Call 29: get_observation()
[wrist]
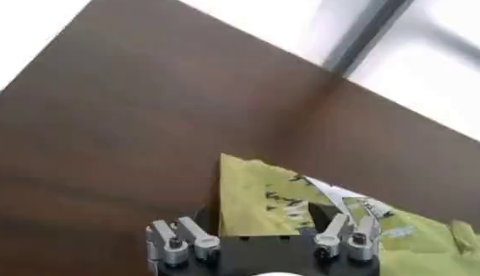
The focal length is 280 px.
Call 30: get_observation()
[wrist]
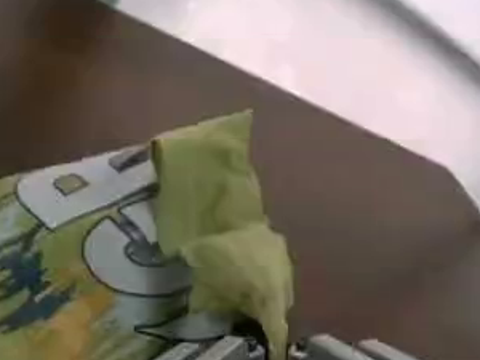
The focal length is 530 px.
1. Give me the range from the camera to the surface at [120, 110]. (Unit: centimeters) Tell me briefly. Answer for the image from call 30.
The camera is 43.1 cm from the surface at [120, 110].
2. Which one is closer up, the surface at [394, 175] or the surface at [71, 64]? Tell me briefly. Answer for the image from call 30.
That would be the surface at [71, 64].
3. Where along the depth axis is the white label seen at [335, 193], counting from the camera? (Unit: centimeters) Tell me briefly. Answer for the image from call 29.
Somewhere near 34.8 cm.
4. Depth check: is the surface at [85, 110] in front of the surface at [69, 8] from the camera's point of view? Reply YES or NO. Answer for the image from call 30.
YES
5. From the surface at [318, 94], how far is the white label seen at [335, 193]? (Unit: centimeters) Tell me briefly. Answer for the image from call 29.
21.4 cm
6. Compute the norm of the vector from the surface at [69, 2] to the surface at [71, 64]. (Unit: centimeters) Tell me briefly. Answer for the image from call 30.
I get 10.1 cm.
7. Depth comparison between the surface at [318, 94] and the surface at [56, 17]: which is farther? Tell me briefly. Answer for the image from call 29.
The surface at [56, 17].
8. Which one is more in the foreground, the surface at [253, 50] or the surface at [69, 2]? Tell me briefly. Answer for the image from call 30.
The surface at [69, 2] is nearer.
